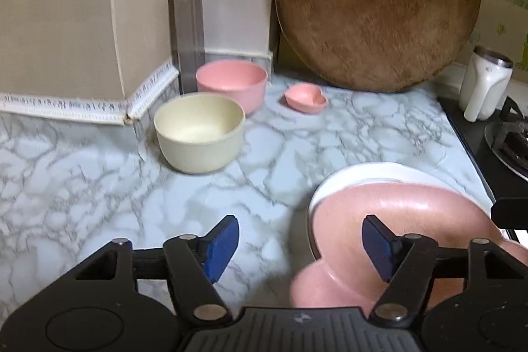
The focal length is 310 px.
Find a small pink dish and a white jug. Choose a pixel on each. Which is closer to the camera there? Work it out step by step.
Small pink dish: pixel (305, 97), depth ≈ 53.3 cm
White jug: pixel (484, 89), depth ≈ 48.2 cm
Compare the depths: 48.2 < 53.3
Closer: white jug
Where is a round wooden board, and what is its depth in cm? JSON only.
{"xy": [377, 13], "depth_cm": 49.0}
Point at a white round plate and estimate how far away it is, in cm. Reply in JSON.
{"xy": [371, 172], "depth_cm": 35.6}
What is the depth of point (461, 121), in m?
0.549
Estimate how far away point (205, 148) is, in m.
0.329
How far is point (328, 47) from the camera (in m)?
0.531
